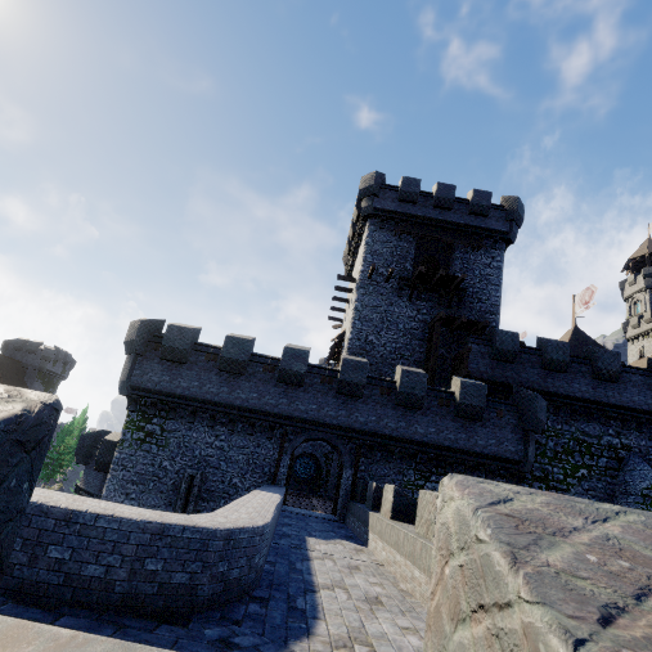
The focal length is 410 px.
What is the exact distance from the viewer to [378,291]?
28.3 m

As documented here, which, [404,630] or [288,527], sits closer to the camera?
[404,630]

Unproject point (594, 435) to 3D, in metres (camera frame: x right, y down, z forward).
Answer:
(15.53, 6.44, 24.21)

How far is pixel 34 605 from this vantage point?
13.6ft

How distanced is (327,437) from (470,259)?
1704cm

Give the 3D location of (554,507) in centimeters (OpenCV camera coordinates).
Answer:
(88, 70, 157)

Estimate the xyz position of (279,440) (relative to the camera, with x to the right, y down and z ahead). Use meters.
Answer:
(-2.33, 5.76, 20.03)

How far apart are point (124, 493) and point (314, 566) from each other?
14.0 m

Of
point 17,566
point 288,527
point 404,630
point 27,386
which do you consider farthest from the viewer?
point 27,386

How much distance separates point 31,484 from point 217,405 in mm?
19207

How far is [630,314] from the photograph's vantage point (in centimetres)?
7439

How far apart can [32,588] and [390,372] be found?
76.6 ft

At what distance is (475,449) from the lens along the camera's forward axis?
2015 centimetres

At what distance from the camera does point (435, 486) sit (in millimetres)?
19865

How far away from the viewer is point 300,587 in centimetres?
687

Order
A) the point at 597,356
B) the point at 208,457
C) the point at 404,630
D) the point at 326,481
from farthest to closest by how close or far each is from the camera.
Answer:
1. the point at 326,481
2. the point at 597,356
3. the point at 208,457
4. the point at 404,630

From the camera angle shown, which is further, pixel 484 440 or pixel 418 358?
pixel 418 358

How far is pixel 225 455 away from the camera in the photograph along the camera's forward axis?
1957 cm

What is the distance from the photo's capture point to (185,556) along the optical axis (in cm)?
487

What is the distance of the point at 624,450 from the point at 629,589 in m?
28.9

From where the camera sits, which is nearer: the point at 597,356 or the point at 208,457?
the point at 208,457

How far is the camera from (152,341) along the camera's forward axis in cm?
2066

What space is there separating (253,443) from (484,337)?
14996 millimetres
